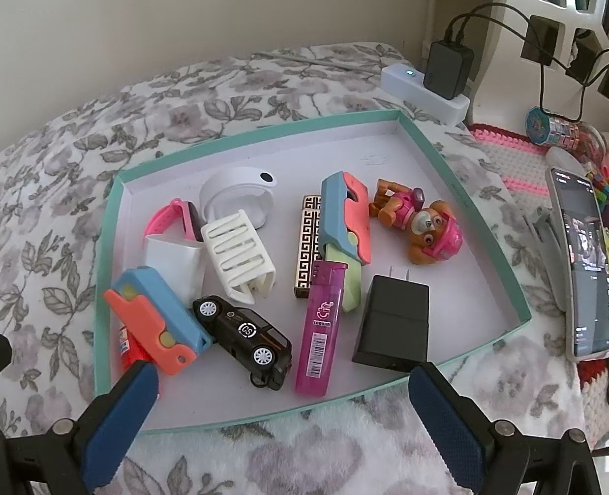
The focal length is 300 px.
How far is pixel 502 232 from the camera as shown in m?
0.232

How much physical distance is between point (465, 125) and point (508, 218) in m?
0.160

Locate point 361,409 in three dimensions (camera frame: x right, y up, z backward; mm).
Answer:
(37, -99, -165)

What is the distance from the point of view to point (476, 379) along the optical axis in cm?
17.0

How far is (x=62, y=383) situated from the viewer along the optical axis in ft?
0.563

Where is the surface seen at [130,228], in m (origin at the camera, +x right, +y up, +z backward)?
(-0.161, 0.021, -0.249)

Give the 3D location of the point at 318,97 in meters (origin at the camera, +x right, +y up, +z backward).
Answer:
(0.020, 0.185, -0.342)

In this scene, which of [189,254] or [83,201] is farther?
[83,201]

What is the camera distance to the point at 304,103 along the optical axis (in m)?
0.335

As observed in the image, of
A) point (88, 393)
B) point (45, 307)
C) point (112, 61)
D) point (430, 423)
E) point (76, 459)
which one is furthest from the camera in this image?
point (112, 61)

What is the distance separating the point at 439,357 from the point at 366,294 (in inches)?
2.64

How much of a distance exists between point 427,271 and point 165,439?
220mm

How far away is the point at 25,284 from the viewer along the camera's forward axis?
0.225 m

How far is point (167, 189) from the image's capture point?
26.9cm

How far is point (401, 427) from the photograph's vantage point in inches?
6.19

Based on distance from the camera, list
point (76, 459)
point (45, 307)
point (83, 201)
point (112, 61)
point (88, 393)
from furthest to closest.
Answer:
point (112, 61)
point (83, 201)
point (45, 307)
point (88, 393)
point (76, 459)

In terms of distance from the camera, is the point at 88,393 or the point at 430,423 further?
the point at 88,393

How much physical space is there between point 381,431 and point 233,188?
0.187m

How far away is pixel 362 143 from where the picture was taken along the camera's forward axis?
0.949ft

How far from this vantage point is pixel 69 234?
0.256 m

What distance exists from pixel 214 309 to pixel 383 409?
12.1 centimetres

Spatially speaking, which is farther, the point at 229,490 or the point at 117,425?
the point at 229,490

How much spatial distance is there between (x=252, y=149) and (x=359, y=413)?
0.241m
